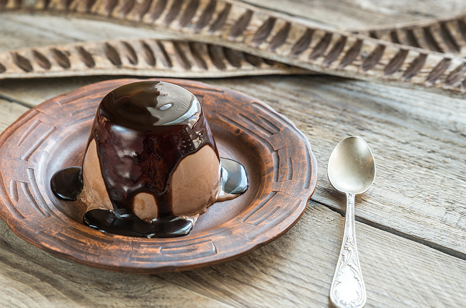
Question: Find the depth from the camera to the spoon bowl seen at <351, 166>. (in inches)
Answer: 13.4

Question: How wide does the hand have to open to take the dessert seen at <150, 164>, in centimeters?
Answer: 7.8

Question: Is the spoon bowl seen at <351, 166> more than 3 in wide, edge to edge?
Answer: no

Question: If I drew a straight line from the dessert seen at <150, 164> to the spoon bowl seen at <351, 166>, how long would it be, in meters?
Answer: 0.117

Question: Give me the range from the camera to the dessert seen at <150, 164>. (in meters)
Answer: 0.295

